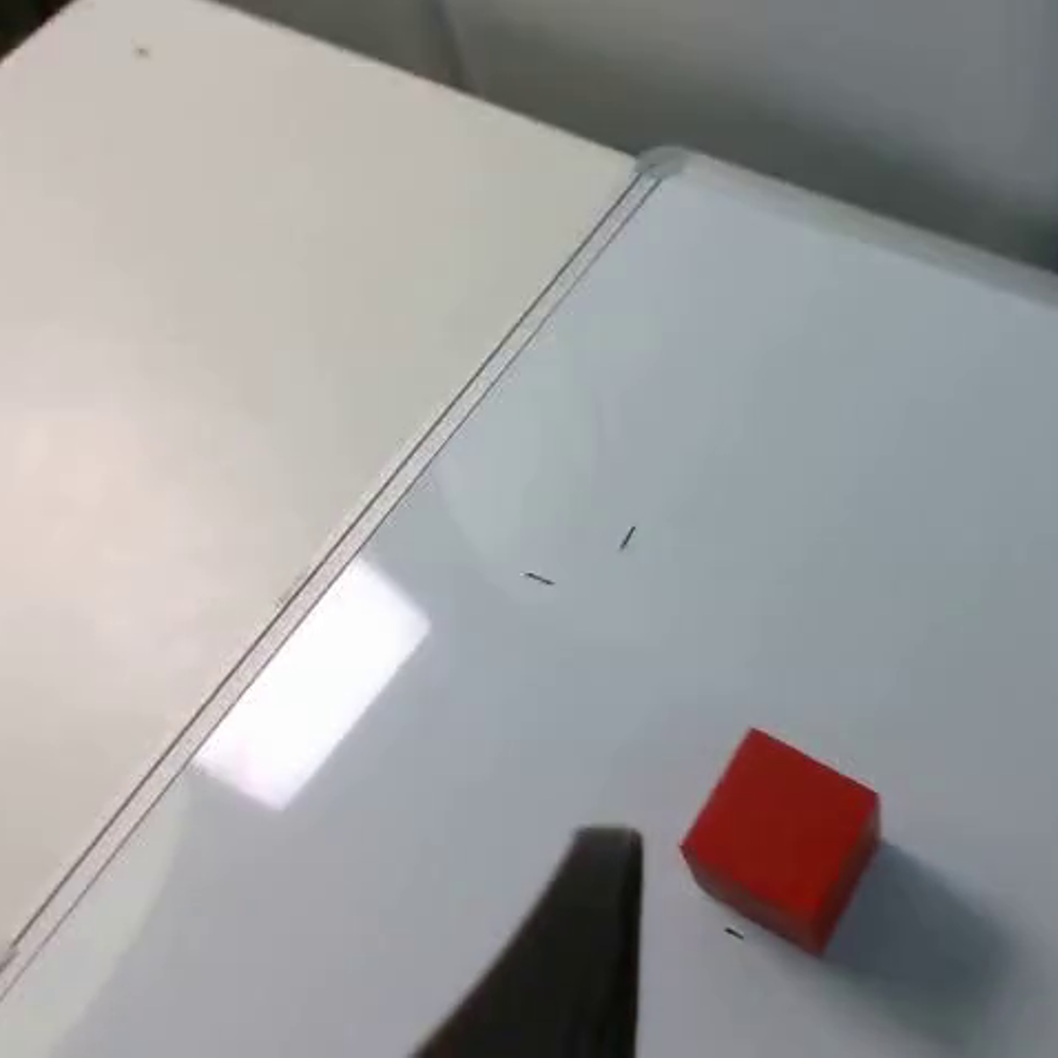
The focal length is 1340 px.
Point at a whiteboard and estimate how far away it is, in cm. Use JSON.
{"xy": [1014, 554], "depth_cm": 53.7}
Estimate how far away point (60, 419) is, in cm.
66.3
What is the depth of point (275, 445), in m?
0.634
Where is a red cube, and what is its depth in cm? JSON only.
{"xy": [782, 837], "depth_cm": 43.8}
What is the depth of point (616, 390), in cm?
61.1
